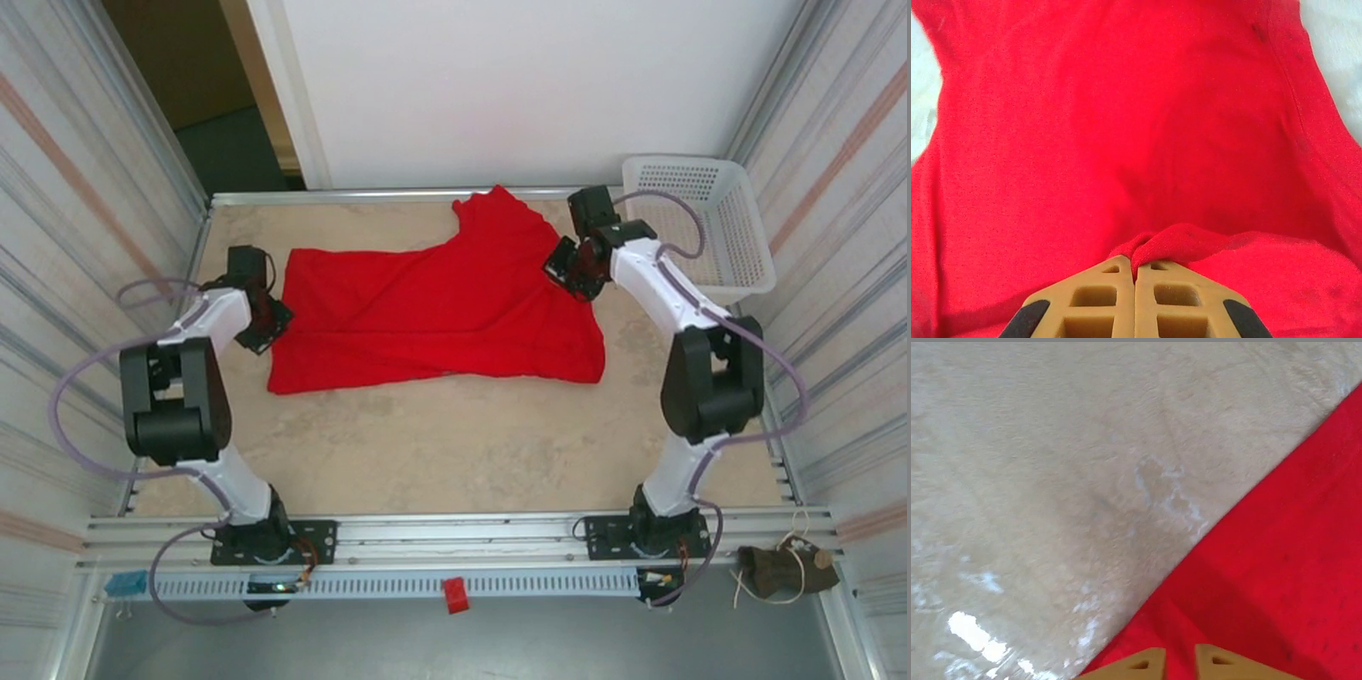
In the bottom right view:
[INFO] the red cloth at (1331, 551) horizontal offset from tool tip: 65 mm to the right
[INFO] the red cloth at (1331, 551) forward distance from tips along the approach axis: 54 mm
